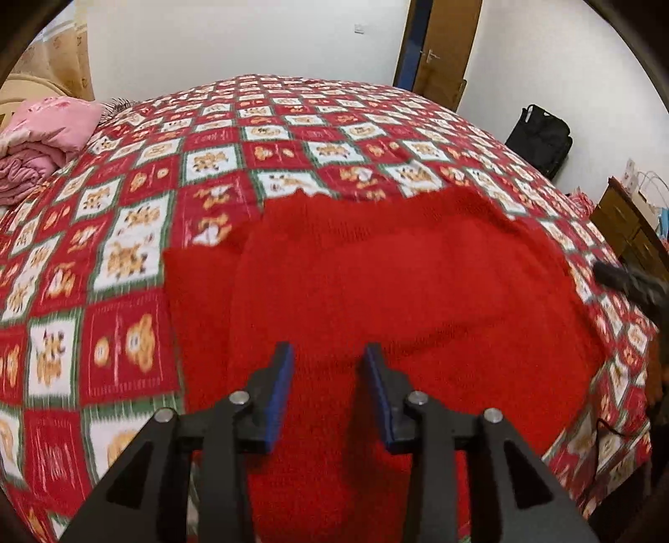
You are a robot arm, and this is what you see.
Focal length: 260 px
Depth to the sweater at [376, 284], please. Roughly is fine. roughly 18 centimeters
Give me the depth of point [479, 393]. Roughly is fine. roughly 13 centimeters
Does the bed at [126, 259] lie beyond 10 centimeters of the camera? yes
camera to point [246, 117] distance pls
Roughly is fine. roughly 45 centimeters
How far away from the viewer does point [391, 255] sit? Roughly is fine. roughly 20 centimeters
